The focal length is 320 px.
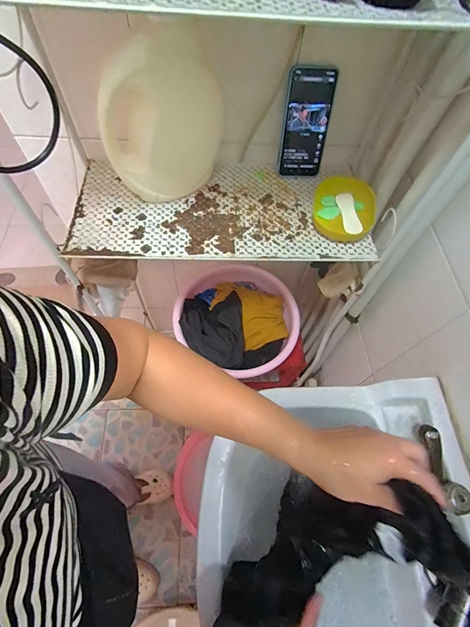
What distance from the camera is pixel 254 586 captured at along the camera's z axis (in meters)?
0.398

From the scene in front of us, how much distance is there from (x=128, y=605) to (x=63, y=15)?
30.08 inches

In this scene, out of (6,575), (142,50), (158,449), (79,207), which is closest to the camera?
(6,575)

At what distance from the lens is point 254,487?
523 millimetres

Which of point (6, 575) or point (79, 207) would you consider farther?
point (79, 207)

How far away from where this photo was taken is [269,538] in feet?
1.598

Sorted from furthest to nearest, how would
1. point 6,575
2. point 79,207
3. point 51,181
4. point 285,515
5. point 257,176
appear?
point 51,181 → point 257,176 → point 79,207 → point 285,515 → point 6,575

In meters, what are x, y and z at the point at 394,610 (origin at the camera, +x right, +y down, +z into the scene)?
(0.232, 0.433, 0.463)

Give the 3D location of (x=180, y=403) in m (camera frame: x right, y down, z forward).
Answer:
(-0.054, 0.089, 0.312)

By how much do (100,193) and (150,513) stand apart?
44.66 inches

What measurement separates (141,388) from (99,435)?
1.222 meters

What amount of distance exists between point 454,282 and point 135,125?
548 millimetres

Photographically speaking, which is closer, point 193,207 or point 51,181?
point 193,207

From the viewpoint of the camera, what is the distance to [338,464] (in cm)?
29.0

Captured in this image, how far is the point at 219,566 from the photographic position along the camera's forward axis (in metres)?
0.440

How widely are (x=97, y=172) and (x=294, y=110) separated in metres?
0.384

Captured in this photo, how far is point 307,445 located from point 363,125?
59.7 centimetres

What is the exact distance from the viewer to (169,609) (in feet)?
3.290

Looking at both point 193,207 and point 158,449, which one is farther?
point 158,449

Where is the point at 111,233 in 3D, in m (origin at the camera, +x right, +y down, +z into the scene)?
(-0.209, -0.136, 0.537)

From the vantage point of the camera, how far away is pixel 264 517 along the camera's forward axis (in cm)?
50.5

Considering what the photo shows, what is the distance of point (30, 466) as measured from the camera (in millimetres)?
168

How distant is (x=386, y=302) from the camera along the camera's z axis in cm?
71.5
